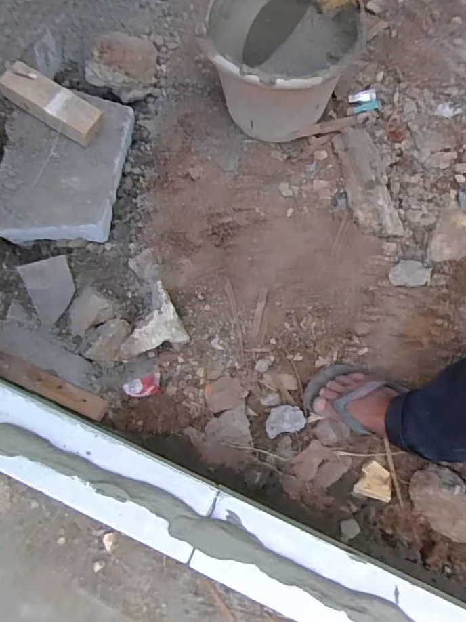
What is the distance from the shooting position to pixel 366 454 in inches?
32.22

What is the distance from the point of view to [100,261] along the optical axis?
878 mm

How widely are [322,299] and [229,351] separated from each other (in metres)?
0.200

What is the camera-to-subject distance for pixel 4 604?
136.9 centimetres

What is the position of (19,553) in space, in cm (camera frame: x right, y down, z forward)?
(-67.0, 76.1, 140.7)

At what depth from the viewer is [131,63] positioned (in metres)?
0.809

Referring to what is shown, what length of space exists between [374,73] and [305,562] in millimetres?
786

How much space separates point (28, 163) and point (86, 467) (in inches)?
20.95

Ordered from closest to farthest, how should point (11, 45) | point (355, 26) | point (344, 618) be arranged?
point (344, 618) → point (355, 26) → point (11, 45)

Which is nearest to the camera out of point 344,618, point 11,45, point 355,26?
point 344,618

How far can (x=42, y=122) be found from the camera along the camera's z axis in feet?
2.608

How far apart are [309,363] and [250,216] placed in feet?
0.946

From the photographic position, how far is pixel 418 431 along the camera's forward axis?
71.2cm

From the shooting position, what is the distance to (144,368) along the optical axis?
0.856 metres

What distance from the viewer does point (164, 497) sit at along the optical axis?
1.903 ft

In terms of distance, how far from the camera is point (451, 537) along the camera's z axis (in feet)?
2.568

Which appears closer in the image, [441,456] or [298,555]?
[298,555]

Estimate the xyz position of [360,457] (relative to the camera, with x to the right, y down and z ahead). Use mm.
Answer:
(234, 268, 819)

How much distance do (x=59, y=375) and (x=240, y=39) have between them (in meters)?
0.652

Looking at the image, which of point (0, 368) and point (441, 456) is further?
point (0, 368)

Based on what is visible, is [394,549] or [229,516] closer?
[229,516]

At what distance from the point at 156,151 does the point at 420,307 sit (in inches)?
21.88

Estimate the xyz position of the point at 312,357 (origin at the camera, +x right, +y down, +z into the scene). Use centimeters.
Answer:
(14.6, 8.5, 82.0)
